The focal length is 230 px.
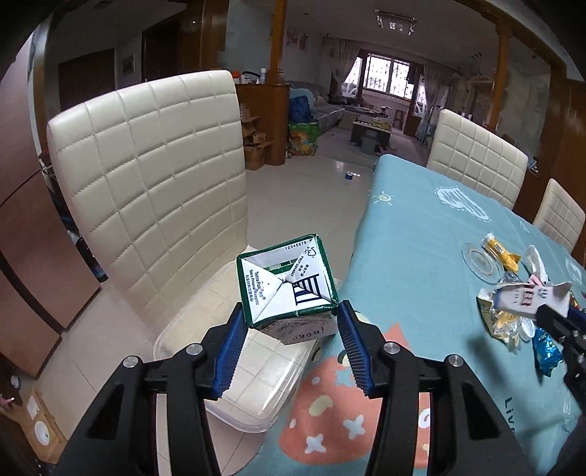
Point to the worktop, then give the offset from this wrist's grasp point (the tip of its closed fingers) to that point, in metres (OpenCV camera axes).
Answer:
[421, 220], offset (0.208, -0.081, 0.189)

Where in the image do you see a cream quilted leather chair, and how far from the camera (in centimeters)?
(150,176), 30.4 centimeters

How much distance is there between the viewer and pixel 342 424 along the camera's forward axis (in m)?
0.120

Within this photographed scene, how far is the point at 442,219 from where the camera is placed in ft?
1.082

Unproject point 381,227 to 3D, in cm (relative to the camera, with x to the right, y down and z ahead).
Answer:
(12.2, -3.0, 29.4)

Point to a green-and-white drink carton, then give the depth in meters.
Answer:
[288, 286], 0.104 meters

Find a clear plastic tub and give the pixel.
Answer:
(253,381)

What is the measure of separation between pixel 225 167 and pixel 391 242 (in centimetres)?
36.8

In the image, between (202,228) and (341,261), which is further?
(341,261)

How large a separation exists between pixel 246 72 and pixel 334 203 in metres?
1.753

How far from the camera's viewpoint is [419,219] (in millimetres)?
321

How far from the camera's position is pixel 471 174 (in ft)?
1.793

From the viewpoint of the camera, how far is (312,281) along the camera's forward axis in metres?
0.104

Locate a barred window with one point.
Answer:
(386,75)

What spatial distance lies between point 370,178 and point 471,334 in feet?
7.518

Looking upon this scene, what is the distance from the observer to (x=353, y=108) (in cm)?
412.9

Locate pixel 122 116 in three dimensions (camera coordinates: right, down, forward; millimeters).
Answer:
(-254, -196, 217)

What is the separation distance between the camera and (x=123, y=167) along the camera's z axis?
0.250 meters

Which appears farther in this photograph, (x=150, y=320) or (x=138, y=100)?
(x=150, y=320)

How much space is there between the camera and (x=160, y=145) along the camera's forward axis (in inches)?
11.76

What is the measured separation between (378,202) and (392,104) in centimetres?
582.3

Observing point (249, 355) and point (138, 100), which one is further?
point (249, 355)
